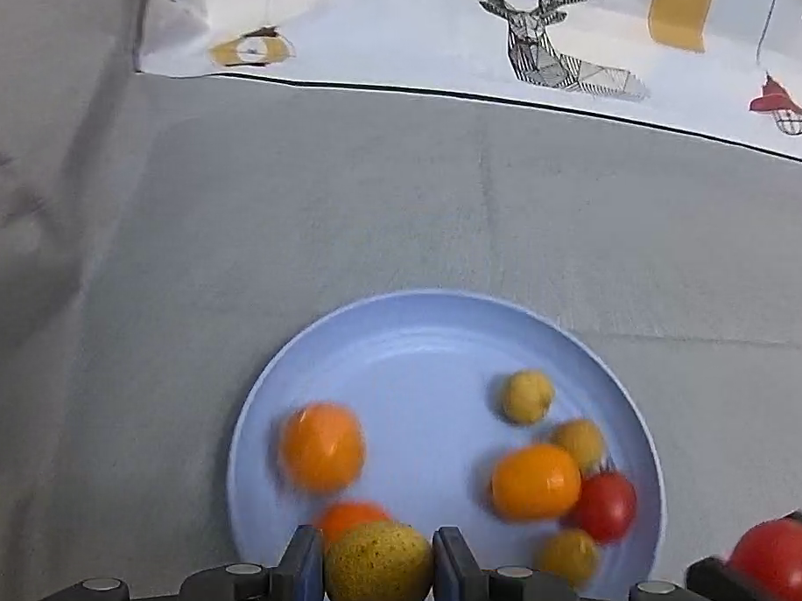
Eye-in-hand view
**Question:** Which would a tape measure from the camera show a bigger reading for, the yellow fruit @ (378,571) or the orange fruit @ (320,445)?
**Answer:** The orange fruit

**Question:** If the two were slid sideways, each keeping its distance from the camera, until they overlapped in the picture, which of the orange fruit @ (320,445) or the yellow fruit @ (378,571) would be on top?
**Answer:** The yellow fruit

